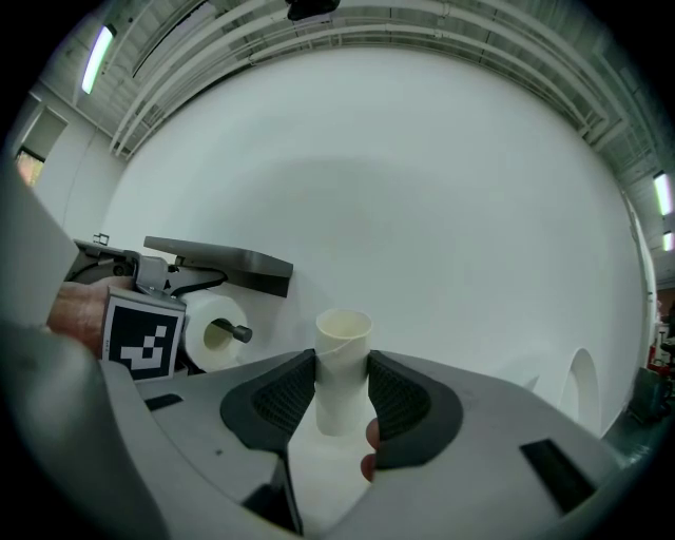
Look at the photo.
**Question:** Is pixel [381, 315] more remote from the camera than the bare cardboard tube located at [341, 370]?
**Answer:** Yep.

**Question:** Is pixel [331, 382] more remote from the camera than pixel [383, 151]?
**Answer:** Nope.

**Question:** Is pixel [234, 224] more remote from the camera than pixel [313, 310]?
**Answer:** Yep.

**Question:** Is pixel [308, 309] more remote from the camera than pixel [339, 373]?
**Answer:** Yep.

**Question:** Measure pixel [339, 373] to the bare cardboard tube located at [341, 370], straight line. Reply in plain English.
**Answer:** Straight-line distance, pixel [339, 373] to the bare cardboard tube located at [341, 370]: 3 millimeters.

